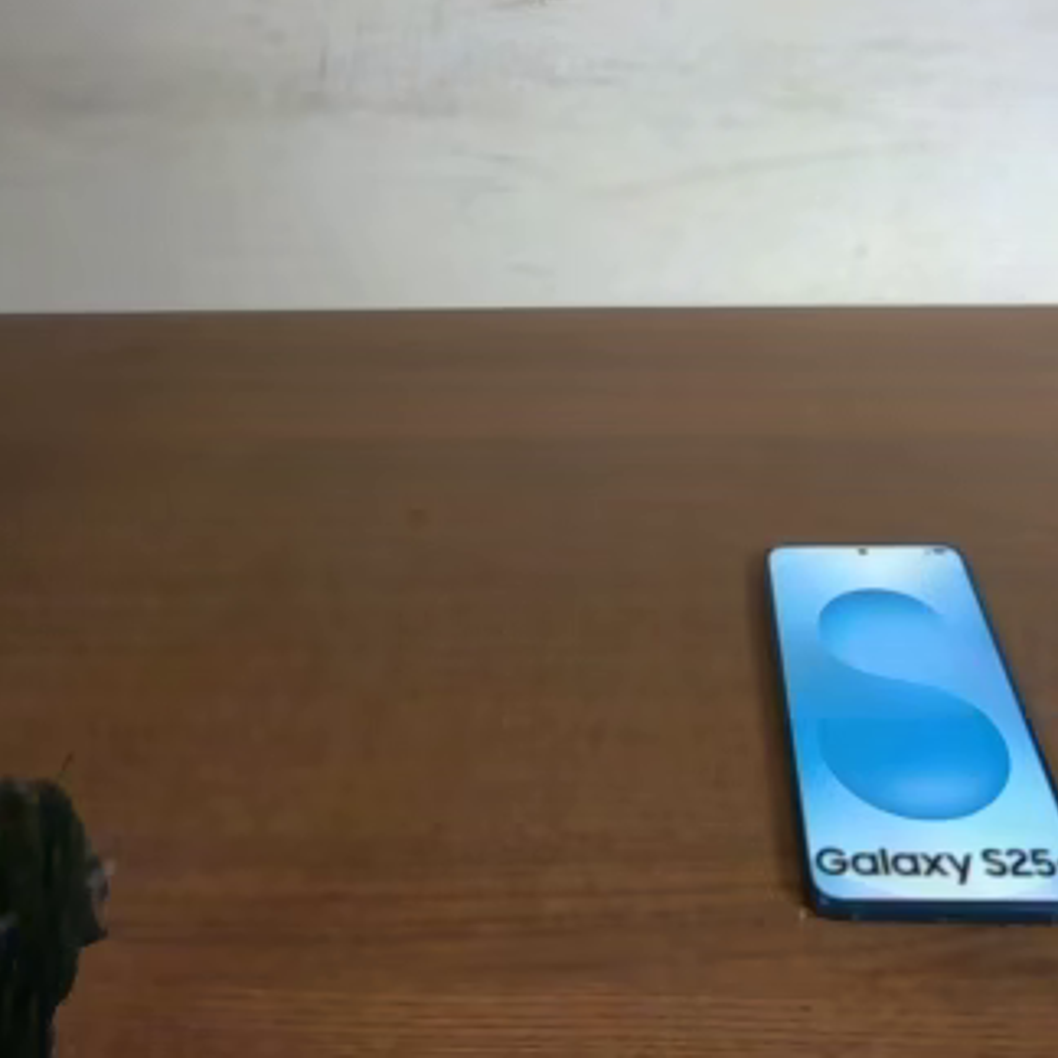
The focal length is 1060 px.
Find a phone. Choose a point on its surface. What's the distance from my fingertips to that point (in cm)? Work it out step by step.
Where the fingertips would meet: pixel (598, 848), depth ≈ 9.5 cm
Phone: pixel (929, 811), depth ≈ 30.0 cm
Ahead = object depth − fingertip depth = 30.0 − 9.5 = 20.5 cm
Right of the fingertips ≈ 9.2 cm
Down from the fingertips ≈ 6.2 cm
Distance = √(ahead² + right² + down²) = √(20.5² + 9.2² + 6.2²) = 23.3 cm
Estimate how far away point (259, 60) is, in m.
0.556
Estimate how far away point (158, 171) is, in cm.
58.6
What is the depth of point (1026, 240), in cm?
60.0
